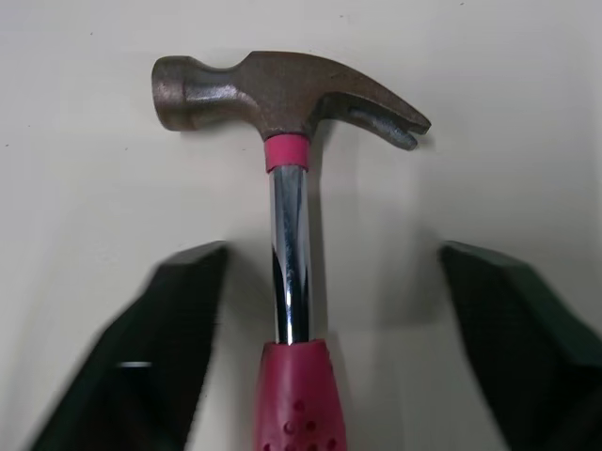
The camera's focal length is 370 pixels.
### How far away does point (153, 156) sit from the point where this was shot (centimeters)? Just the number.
10.8

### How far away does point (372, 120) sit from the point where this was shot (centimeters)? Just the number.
10.1

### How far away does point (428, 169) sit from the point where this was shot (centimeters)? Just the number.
10.8

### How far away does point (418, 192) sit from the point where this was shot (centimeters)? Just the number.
10.7

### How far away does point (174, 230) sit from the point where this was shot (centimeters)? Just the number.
10.4

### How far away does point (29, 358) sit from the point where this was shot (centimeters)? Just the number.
9.7

